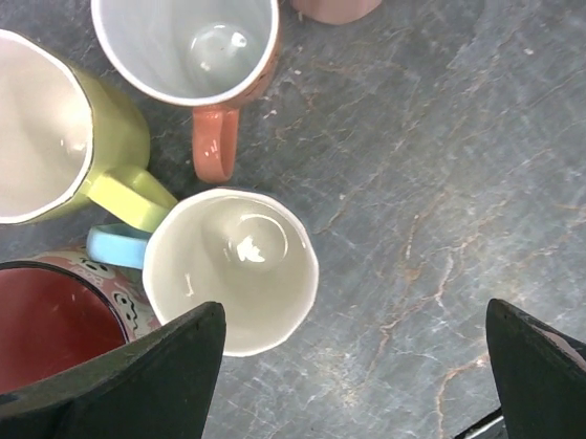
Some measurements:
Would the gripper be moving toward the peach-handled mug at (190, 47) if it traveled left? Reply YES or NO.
YES
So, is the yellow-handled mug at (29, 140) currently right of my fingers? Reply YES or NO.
NO
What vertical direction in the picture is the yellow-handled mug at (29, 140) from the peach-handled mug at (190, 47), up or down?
down
